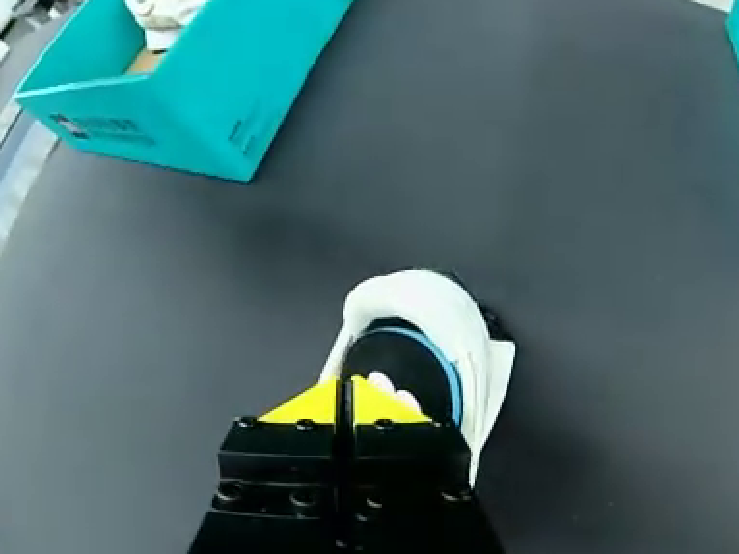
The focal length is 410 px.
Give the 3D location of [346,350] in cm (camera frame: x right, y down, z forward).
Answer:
(-1.0, 3.2, 17.5)

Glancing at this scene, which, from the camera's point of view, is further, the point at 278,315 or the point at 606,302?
the point at 278,315

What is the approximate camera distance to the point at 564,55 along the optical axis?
283 mm

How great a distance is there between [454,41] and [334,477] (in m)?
0.362

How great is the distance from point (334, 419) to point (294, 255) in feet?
0.708

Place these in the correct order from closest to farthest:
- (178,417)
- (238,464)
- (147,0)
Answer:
(238,464) < (178,417) < (147,0)

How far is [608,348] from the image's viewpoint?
21.6cm

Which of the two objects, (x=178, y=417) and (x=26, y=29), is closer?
(x=178, y=417)

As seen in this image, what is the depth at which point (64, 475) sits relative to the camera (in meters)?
0.299

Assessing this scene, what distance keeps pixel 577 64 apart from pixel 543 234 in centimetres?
16.4

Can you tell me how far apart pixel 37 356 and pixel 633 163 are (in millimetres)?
624

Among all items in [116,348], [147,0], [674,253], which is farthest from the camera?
[147,0]

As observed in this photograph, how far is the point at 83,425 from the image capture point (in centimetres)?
30.9

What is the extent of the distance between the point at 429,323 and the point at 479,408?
0.040m

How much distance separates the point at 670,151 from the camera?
0.234m

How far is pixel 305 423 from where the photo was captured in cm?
8.8

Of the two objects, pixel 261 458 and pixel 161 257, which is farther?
pixel 161 257

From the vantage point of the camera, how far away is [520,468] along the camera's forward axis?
0.212 meters

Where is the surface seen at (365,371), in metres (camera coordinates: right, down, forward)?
(-0.001, 0.037, 0.158)

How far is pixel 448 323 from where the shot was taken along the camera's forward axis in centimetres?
14.4

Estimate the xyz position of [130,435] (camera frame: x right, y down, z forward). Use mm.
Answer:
(-204, 145, 291)

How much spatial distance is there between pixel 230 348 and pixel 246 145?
0.163 meters

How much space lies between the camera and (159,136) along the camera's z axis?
0.293 m
